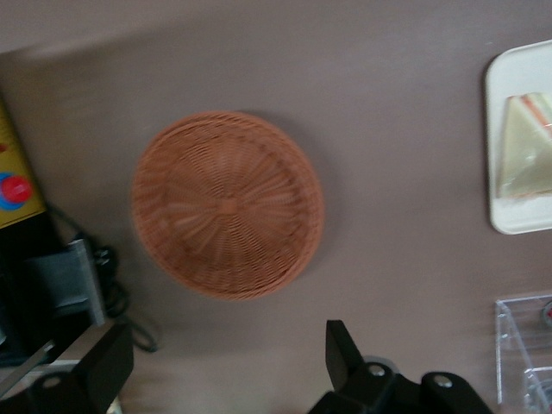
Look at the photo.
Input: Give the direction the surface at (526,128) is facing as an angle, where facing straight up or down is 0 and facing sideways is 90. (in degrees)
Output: 0
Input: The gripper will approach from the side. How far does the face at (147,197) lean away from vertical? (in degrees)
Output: 37
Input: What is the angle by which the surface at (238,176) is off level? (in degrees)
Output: 2
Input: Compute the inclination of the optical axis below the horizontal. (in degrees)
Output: 72
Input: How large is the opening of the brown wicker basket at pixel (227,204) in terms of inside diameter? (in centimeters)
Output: 27.5
